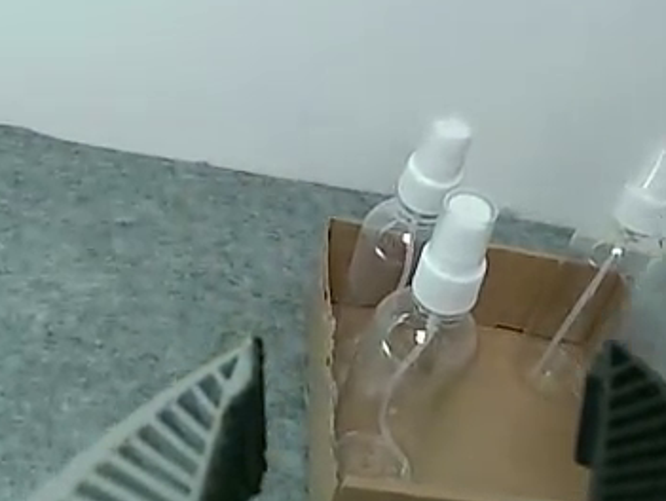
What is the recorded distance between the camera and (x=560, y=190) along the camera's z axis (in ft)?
1.810

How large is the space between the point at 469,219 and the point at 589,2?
257 mm

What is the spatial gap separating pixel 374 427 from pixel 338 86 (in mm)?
219

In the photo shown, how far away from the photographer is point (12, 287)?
0.406 m

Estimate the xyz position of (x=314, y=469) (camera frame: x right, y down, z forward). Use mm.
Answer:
(-8, 89, 350)

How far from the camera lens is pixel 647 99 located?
0.513m

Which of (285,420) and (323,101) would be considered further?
(323,101)

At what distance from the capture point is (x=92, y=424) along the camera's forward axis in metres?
0.358

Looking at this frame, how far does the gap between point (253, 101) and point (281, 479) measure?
233 millimetres

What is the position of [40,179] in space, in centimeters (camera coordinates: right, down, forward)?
(-15.9, -3.9, 47.2)

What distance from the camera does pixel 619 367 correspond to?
0.118m

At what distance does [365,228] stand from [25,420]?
161mm

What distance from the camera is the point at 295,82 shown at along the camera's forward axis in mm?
497

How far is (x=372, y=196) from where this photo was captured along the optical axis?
0.539m

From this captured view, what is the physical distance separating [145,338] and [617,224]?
8.79 inches

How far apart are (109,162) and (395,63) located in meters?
0.176

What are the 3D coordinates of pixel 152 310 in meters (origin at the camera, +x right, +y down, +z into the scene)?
(-0.087, 0.029, 0.416)

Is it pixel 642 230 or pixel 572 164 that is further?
pixel 572 164

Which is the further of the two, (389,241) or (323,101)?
(323,101)

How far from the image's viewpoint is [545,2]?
47.2 cm

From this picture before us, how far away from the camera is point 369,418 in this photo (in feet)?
1.163
